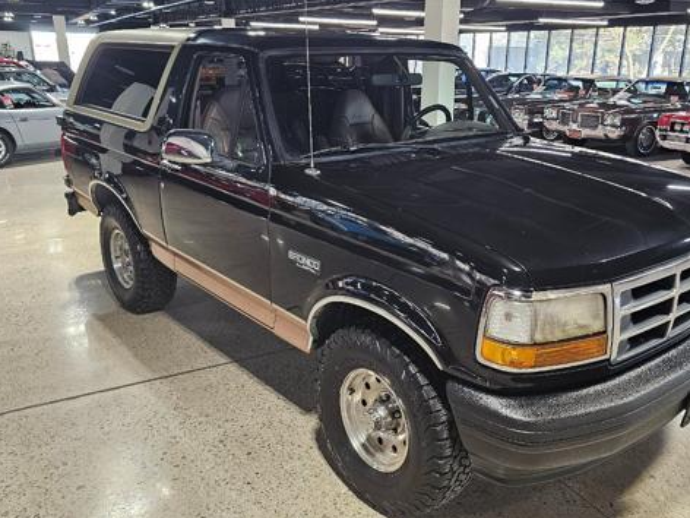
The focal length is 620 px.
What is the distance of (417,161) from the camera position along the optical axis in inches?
111

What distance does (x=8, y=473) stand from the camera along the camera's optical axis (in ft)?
9.10

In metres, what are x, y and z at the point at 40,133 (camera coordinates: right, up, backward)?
(-5.26, 2.17, -11.12)

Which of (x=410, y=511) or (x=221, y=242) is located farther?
(x=221, y=242)

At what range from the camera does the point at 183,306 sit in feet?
15.1

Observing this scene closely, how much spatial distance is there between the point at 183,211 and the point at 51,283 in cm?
232

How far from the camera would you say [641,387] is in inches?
77.1

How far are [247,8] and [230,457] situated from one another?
692 inches

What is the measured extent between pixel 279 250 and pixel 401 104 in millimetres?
1349

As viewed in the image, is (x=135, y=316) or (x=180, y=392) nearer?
(x=180, y=392)

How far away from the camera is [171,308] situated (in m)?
4.57

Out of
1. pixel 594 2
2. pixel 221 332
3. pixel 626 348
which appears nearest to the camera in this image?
pixel 626 348

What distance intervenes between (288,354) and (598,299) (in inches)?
90.4

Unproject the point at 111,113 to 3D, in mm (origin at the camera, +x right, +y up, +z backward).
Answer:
(-1516, 951, -4154)

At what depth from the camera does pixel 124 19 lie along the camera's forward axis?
29469mm

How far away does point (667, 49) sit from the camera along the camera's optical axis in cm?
2159

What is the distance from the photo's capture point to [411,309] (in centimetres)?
206

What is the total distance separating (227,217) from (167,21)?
2395cm

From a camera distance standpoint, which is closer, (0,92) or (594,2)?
(0,92)

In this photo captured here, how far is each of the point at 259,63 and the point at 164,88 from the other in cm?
85

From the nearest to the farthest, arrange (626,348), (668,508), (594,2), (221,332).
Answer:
1. (626,348)
2. (668,508)
3. (221,332)
4. (594,2)

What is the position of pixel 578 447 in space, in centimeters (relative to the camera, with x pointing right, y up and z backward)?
(73, -59, -187)

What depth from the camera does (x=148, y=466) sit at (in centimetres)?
279
